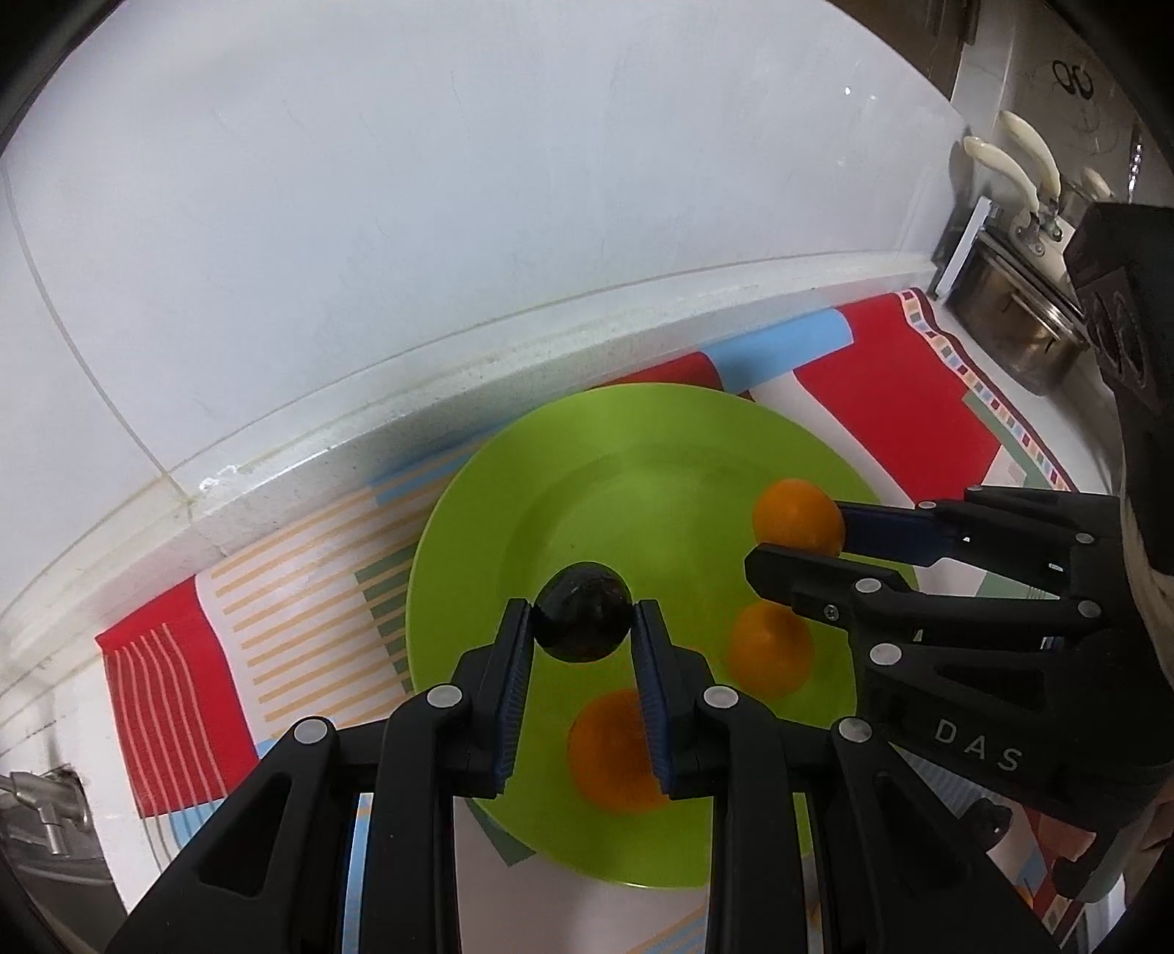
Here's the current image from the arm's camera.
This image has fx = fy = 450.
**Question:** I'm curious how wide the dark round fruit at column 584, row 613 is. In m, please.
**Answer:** ~0.028 m

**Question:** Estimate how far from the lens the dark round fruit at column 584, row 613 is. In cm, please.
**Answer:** ~10.7 cm

